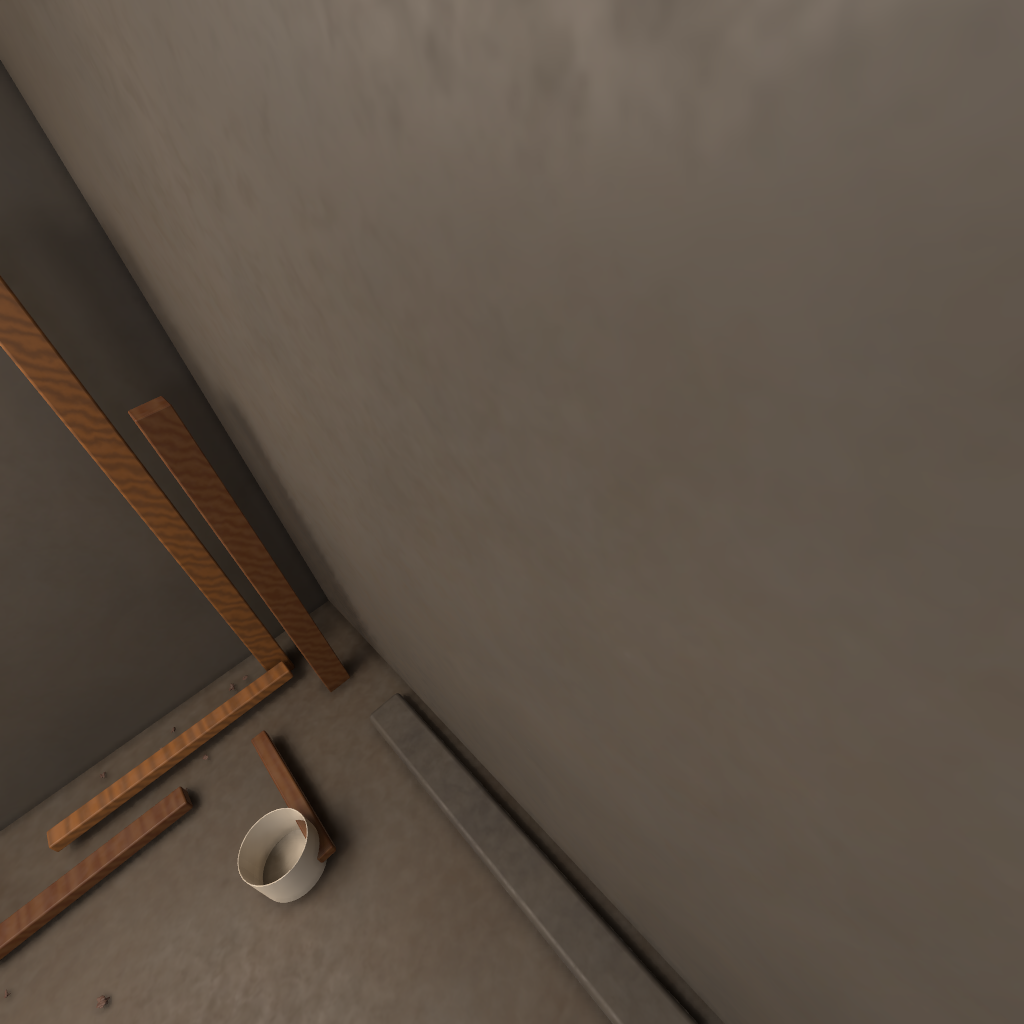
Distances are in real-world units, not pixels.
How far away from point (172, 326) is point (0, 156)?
548 mm

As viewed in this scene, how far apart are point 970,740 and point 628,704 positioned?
0.415 meters

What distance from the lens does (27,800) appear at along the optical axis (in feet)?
7.185

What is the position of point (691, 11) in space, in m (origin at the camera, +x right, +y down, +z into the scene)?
(0.081, -0.225, 0.251)

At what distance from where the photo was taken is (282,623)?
2.069m

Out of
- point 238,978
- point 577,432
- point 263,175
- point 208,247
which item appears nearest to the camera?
point 577,432

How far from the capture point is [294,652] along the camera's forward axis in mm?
2576

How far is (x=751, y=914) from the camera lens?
0.826 metres

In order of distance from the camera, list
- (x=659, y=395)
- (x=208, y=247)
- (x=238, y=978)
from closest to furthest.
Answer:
(x=659, y=395)
(x=208, y=247)
(x=238, y=978)

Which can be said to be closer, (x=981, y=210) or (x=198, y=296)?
(x=981, y=210)

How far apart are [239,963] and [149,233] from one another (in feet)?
6.672

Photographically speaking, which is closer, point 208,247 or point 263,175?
point 263,175

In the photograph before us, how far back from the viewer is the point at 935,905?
48.2cm

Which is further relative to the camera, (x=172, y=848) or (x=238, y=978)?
(x=172, y=848)

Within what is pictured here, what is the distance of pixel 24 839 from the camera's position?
2.121 meters

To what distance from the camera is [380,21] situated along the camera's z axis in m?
0.393

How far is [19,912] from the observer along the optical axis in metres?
1.848

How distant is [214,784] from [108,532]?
1.030 metres

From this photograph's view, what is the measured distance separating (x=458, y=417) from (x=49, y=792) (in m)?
2.693

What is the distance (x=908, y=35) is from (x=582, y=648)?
649 mm

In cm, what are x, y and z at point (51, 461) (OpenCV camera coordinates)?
(-150.7, -16.5, 183.0)

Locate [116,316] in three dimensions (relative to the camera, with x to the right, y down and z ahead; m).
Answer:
(-1.272, -0.629, 1.798)

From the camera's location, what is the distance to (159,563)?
2.180 meters
